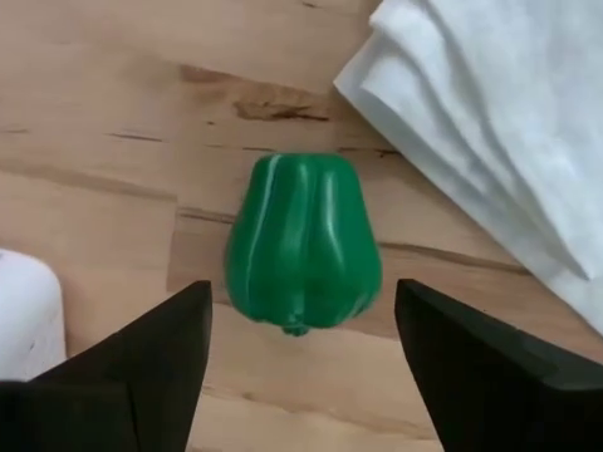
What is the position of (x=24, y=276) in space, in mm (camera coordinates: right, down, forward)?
(-100, 18, 138)

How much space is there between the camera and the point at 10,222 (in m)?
0.147

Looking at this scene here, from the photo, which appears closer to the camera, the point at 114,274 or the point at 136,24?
the point at 136,24

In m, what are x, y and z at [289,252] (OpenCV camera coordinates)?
(-0.004, 0.008, 0.114)

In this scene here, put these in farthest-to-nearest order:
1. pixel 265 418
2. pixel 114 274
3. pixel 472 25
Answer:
pixel 265 418
pixel 114 274
pixel 472 25

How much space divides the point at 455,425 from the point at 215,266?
0.334 feet

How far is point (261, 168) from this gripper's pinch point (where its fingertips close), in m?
0.039

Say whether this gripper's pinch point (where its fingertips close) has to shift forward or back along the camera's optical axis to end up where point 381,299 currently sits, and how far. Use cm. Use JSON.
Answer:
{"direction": "forward", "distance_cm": 5.5}

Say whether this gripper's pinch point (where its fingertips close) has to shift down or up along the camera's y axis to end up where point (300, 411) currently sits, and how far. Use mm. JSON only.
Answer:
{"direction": "down", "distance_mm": 67}

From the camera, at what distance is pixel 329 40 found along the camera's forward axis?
0.413 ft

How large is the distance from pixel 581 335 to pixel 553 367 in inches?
5.32

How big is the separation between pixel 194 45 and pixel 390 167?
76 mm

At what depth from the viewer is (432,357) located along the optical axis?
0.088 m

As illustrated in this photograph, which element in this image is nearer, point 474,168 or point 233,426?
point 474,168

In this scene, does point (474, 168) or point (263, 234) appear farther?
point (474, 168)

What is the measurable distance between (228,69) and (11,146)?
0.083 meters

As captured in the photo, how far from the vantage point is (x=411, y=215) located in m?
0.150

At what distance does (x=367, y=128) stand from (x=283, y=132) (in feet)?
0.092

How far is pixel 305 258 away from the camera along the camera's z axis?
11.5cm

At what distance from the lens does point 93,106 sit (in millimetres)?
131

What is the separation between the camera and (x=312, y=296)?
117mm

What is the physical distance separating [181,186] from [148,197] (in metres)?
0.013

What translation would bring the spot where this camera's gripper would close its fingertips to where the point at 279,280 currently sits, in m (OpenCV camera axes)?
(-0.008, -0.004, 0.005)

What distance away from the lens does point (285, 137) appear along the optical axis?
13.8 cm

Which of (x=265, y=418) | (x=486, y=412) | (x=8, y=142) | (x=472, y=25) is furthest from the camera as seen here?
(x=265, y=418)

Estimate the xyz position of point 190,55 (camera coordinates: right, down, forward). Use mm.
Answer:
(-35, -54, 126)

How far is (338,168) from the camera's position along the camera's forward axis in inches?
4.62
